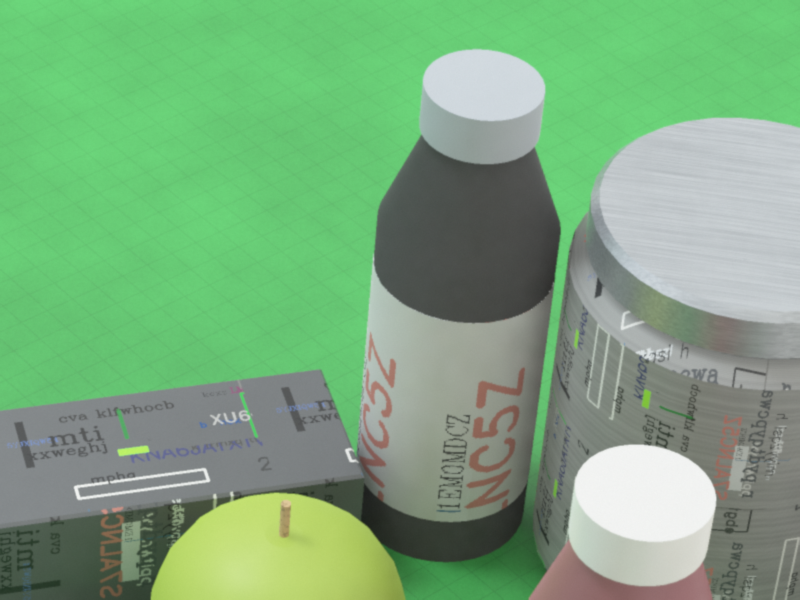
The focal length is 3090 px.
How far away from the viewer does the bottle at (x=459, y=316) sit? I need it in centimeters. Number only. 77.2
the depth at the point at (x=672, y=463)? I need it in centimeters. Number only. 66.2
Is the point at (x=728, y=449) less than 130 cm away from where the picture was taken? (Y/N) Y
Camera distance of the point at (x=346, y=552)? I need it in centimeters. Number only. 74.5
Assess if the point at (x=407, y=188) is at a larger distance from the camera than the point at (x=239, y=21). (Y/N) N
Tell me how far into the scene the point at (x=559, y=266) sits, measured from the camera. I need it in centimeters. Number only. 92.8
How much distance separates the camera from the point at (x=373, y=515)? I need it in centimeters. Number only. 82.7
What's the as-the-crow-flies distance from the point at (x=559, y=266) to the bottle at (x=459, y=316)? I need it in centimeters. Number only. 16.0
